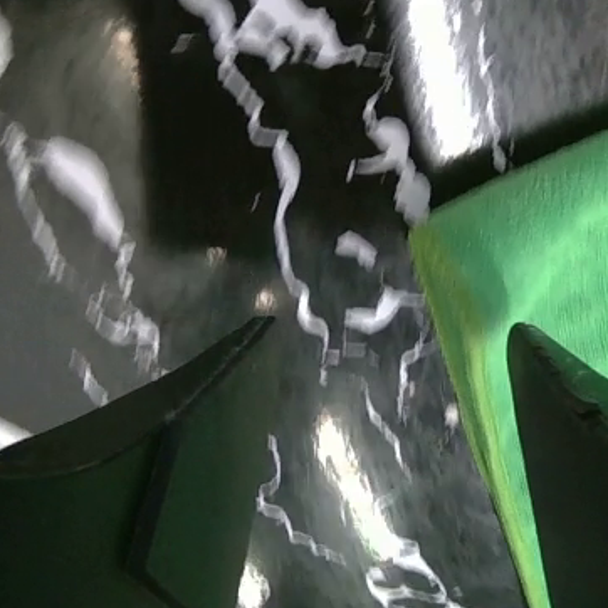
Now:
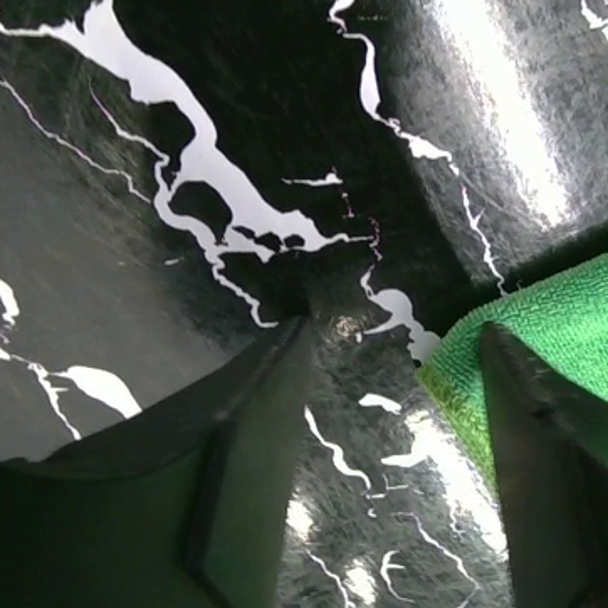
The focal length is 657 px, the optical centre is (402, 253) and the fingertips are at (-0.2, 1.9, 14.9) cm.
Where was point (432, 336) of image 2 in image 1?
[423, 180]
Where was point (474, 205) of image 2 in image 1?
[488, 48]
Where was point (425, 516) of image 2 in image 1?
[375, 392]
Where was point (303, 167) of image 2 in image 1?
out of view
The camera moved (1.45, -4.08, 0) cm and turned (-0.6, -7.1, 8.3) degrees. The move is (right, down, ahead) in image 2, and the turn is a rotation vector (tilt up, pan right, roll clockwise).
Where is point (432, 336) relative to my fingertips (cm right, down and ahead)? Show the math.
Match in image 1: (423, 180)
Lens distortion: small
Without the rotation = (423, 180) rotated by (0.6, 7.1, -8.3) degrees = (494, 164)
Parallax in y = 164 - 336 = -172 px
Pixels from centre = 164 - 253 = -89 px
Depth = (focal length · move down - pixels from centre · move ahead) / parallax = (657 · (-4.08) - (-89) · 0) / (-172) = (-2680.56 - 0) / (-172) = -2680.56 / (-172) = 15.6 cm
Right of the camera = (x - centre x) · depth / focal length = (432 - 402) · 15.6 / 657 = 0.7 cm
Down from the camera = (y - centre y) · depth / focal length = (336 - 253) · 15.6 / 657 = 2.0 cm
Offset = (right, down, depth) - fingertips = (0.7, 2.0, 15.6) - (-0.2, 1.9, 14.9) = (0.9, 0.1, 0.7) cm
Between the fingers? yes
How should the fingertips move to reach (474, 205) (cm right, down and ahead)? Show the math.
Match in image 1: (488, 48)
Lens distortion: small
Without the rotation = (488, 48) rotated by (0.6, 7.1, -8.3) degrees = (541, 19)
Parallax in y = 19 - 205 = -186 px
Pixels from centre = 19 - 253 = -234 px
Depth = (focal length · move down - pixels from centre · move ahead) / parallax = (657 · (-4.08) - (-234) · 0) / (-186) = (-2680.56 - 0) / (-186) = -2680.56 / (-186) = 14.4 cm
Right of the camera = (x - centre x) · depth / focal length = (474 - 402) · 14.4 / 657 = 1.6 cm
Down from the camera = (y - centre y) · depth / focal length = (205 - 253) · 14.4 / 657 = -1.1 cm
Offset = (right, down, depth) - fingertips = (1.6, -1.1, 14.4) - (-0.2, 1.9, 14.9) = (1.8, -3.0, -0.5) cm
Between the fingers? no
